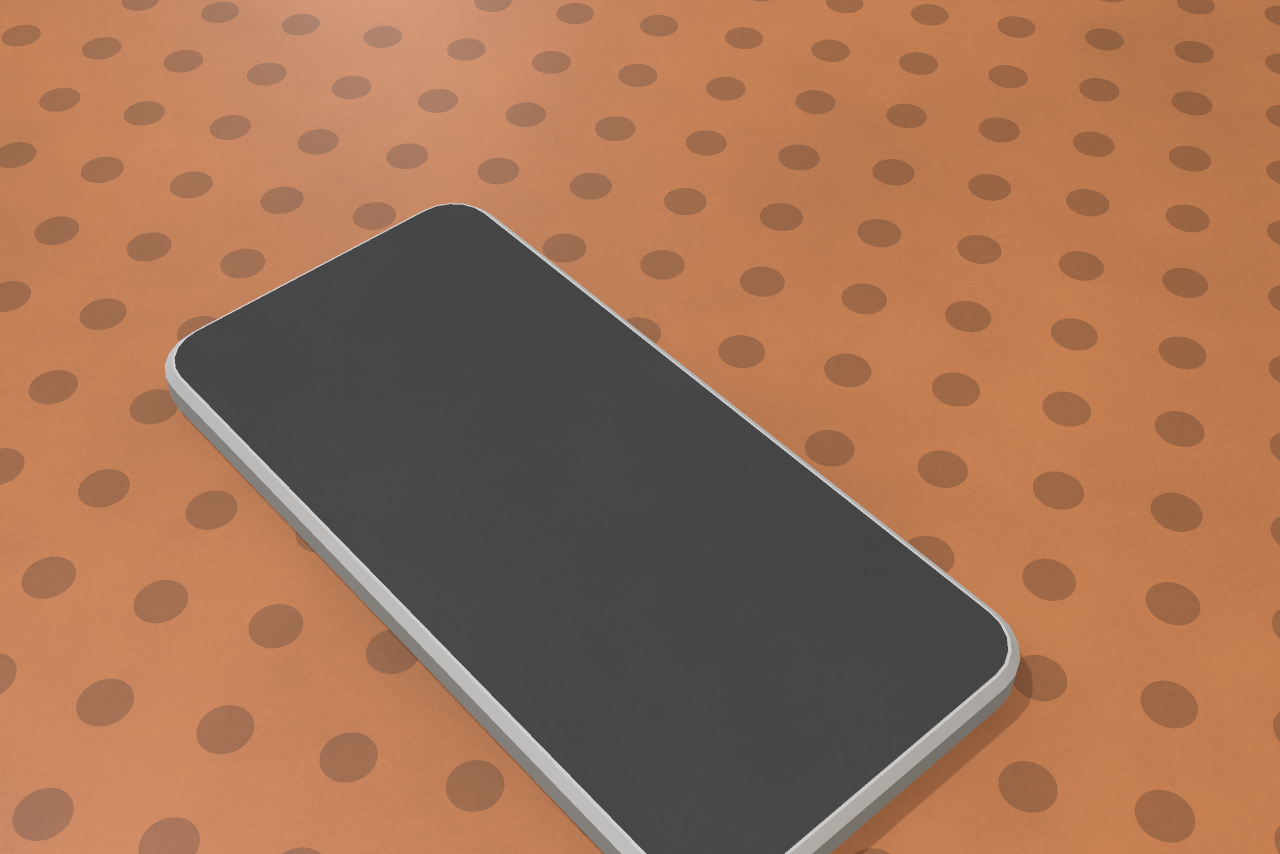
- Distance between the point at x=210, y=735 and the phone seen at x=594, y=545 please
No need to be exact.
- ~64 millimetres
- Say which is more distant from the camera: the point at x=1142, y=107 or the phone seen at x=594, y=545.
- the point at x=1142, y=107
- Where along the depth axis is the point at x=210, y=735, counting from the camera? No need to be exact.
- ~245 millimetres
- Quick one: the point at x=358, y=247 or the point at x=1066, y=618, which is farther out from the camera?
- the point at x=358, y=247
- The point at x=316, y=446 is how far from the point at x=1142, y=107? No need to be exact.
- ~191 millimetres
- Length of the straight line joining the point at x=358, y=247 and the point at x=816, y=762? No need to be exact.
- ~134 millimetres
